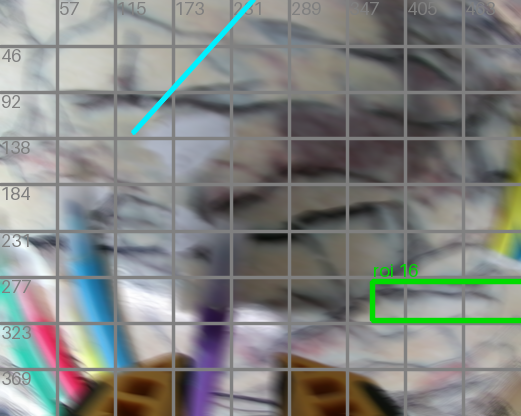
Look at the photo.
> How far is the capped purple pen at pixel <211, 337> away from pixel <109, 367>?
Around 6.0 cm, point to point.
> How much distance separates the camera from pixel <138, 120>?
Pixel <138, 120> sits about 10.4 cm away.
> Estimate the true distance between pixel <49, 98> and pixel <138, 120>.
5.6 cm or so.
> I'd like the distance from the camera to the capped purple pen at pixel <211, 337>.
I'd say 10.8 cm.
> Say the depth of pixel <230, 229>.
About 11.0 cm from the camera.
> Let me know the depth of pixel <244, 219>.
That's 10.9 cm.
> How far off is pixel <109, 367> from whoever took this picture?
Roughly 11.1 cm from the viewpoint.
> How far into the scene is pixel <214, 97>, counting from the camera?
Roughly 10.2 cm.
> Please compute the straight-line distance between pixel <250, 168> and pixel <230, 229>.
Around 2.5 cm, point to point.
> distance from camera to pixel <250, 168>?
Approximately 10.6 cm.
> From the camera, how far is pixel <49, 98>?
Around 10.3 cm.
